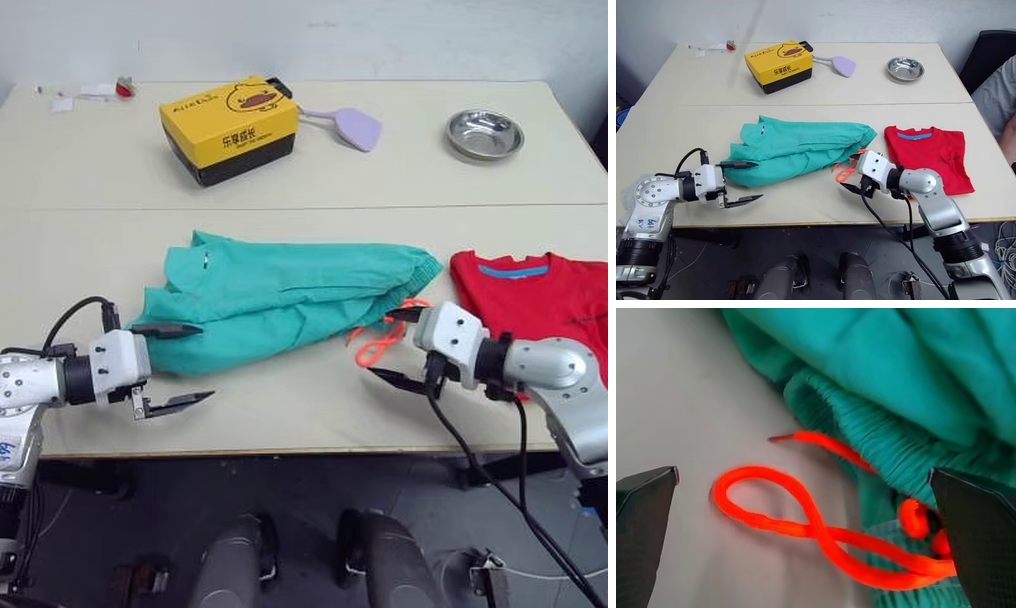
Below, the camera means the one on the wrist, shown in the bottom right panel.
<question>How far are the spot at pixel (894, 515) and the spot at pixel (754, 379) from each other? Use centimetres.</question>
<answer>8.1 cm.</answer>
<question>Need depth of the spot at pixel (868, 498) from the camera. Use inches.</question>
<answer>5.5 in.</answer>
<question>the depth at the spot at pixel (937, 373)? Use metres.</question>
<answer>0.117 m.</answer>
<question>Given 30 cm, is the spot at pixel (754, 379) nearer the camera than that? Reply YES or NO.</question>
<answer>YES.</answer>
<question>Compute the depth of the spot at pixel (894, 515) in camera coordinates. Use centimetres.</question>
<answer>13.4 cm.</answer>
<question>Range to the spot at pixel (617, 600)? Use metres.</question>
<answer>0.064 m.</answer>
